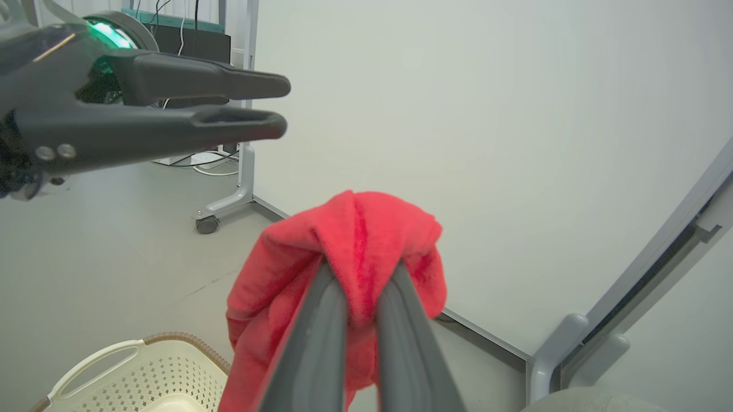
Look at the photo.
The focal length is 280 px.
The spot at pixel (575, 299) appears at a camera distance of 54.9 cm.
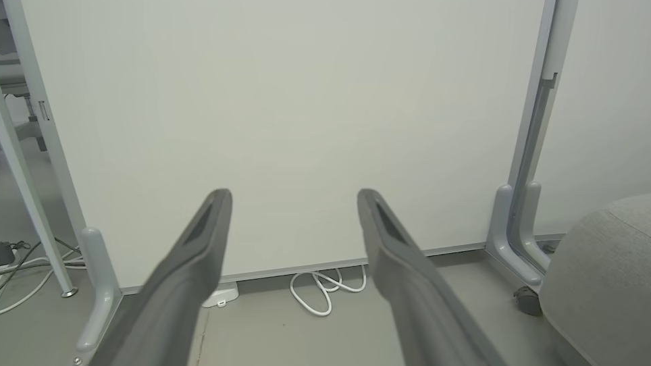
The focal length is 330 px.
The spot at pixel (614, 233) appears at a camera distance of 50.2 cm.
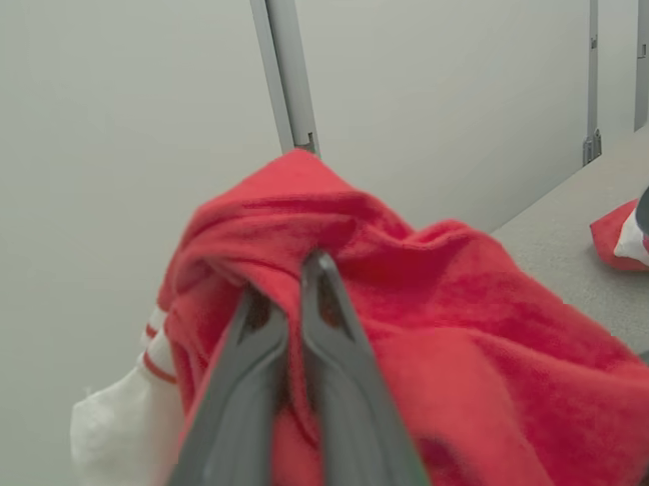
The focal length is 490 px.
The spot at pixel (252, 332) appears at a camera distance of 8.4 cm.
